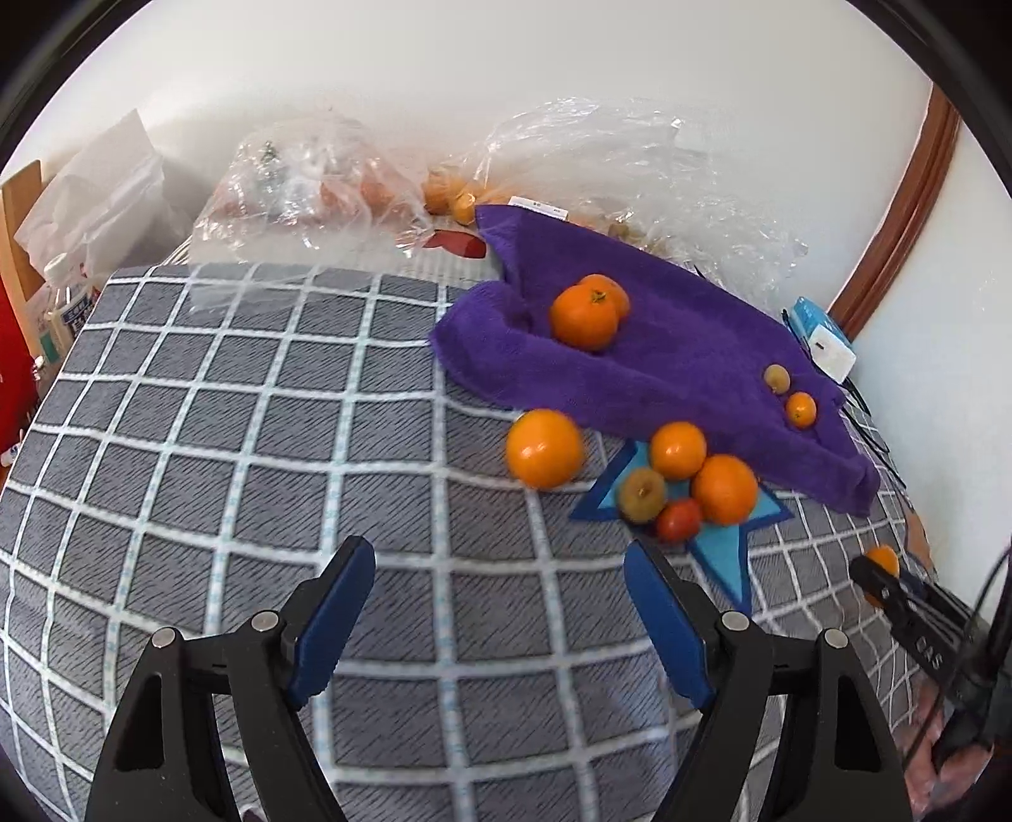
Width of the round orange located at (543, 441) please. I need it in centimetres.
roughly 3.3cm
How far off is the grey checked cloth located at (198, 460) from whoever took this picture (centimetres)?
roughly 12.9cm
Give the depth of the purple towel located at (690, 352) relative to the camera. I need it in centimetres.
roughly 28.1cm
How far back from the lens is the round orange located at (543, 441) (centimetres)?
roughly 15.6cm
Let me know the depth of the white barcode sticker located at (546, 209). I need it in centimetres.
roughly 32.4cm
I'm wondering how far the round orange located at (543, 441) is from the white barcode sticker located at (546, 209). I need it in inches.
roughly 11.0in
